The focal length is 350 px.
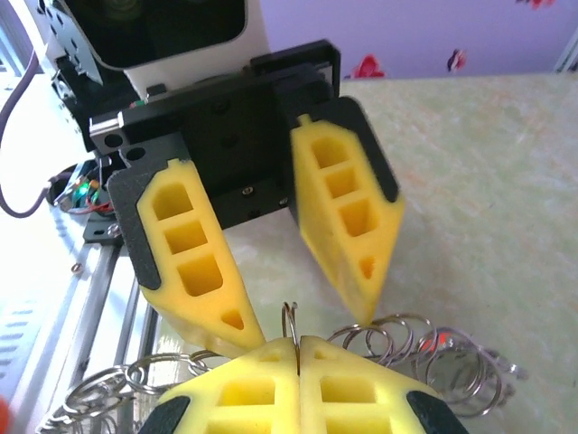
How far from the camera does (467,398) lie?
0.261 meters

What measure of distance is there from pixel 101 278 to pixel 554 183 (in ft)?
1.723

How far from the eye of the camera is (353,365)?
0.074 metres

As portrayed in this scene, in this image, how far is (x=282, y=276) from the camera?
1.111 feet

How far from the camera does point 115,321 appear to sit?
1.009ft

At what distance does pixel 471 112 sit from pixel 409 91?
0.104m

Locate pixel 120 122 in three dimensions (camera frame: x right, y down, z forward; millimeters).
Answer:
(-57, -32, 117)

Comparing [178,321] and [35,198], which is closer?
[178,321]

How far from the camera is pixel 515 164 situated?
45.5 centimetres

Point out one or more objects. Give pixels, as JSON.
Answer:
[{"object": "keyring", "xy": [288, 316]}]

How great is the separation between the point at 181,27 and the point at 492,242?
367 mm

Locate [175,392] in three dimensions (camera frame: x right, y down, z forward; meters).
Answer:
(-0.022, 0.033, 0.066)

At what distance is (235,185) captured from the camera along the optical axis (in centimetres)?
15.1

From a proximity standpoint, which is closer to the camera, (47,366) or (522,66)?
(47,366)

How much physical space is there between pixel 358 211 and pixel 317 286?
0.231 m

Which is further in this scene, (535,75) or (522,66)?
(522,66)

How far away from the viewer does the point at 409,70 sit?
69.5 centimetres

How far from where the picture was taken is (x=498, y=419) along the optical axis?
0.841ft
